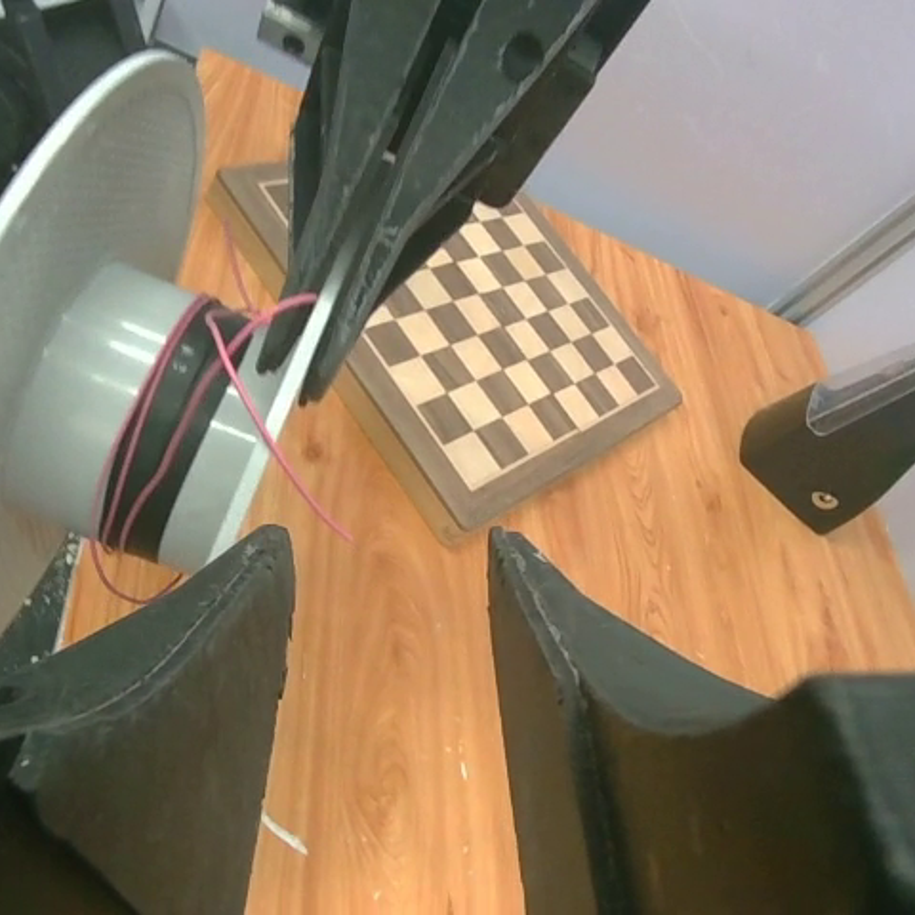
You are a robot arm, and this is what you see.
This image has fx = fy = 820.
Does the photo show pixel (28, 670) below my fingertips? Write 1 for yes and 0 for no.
1.
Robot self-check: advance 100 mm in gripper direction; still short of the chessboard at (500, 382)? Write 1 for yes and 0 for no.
1
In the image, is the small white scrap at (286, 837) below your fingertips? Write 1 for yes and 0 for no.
1.
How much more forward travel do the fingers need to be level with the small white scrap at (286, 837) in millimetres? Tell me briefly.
Around 20 mm to go.
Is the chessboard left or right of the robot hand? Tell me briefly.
The chessboard? right.
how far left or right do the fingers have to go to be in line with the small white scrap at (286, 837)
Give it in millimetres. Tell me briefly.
Probably 56 mm to the left.
